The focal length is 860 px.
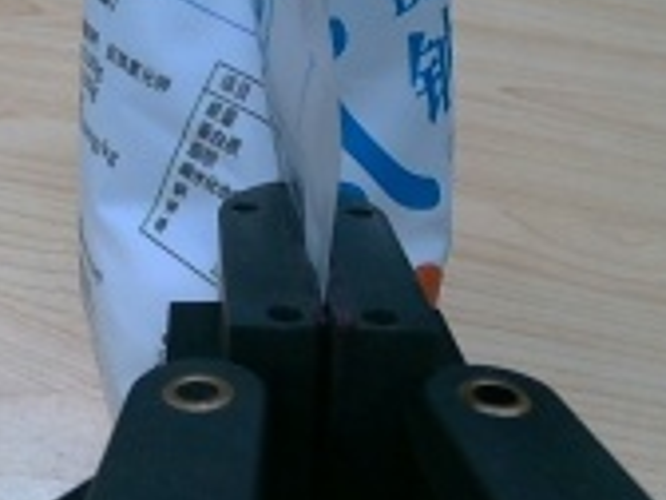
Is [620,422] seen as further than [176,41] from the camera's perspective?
Yes

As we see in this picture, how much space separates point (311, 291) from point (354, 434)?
0.050ft

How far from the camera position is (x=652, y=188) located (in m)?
0.271

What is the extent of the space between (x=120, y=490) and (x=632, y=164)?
0.806 ft

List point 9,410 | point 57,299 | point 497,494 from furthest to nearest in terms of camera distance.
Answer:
point 57,299
point 9,410
point 497,494

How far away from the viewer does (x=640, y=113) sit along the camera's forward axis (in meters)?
0.297

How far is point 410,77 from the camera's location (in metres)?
0.124

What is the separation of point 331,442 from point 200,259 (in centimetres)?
6.5

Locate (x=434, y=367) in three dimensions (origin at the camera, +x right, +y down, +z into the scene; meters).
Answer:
(0.009, 0.011, 0.082)

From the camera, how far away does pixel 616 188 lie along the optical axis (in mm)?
269

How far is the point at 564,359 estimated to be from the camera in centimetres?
22.3

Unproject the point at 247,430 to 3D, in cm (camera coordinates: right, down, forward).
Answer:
(-0.7, 1.4, 6.9)

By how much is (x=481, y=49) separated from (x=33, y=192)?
167mm

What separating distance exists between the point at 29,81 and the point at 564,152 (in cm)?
17.7

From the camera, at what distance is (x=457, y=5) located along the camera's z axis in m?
0.337

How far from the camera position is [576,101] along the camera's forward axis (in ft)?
0.981

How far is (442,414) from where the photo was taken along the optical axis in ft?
0.238

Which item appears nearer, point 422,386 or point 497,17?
point 422,386

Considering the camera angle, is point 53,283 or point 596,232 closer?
point 53,283

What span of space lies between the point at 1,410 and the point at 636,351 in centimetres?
15.6

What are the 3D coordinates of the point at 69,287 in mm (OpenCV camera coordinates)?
(-70, 10, 222)

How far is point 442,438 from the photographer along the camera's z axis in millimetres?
71

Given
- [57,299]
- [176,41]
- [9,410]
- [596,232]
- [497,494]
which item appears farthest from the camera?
[596,232]
